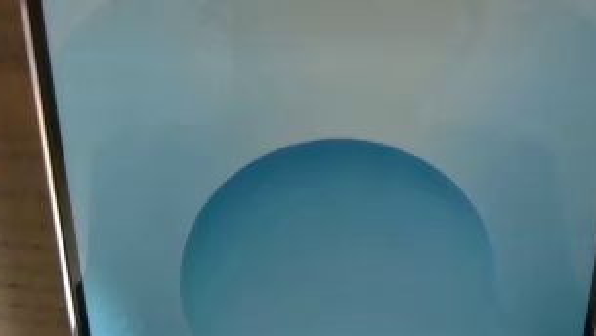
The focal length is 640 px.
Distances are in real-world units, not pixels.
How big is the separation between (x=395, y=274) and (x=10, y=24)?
0.189 feet

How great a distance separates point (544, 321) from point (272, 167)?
43 millimetres

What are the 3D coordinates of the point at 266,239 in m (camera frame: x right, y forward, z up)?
(-0.004, 0.082, -0.009)

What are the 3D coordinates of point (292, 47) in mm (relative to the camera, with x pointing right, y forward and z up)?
(-1, 75, 14)

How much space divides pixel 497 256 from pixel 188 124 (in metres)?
0.04

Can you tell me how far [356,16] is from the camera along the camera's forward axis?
7.4 cm

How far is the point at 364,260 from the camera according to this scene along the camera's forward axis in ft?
0.27

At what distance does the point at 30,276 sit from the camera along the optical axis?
9.0 centimetres

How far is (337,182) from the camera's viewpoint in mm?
80

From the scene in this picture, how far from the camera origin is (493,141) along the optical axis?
7.8 cm

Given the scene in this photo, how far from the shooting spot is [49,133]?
0.264 feet

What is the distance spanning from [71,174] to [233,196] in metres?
0.02

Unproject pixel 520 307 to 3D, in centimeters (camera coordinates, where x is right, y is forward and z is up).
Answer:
(3.0, 8.4, -1.9)

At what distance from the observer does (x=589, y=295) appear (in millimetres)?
84

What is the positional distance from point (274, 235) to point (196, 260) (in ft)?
0.04

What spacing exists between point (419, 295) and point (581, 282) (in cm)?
2.2

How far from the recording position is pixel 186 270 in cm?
8.4

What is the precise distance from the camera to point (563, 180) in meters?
0.08
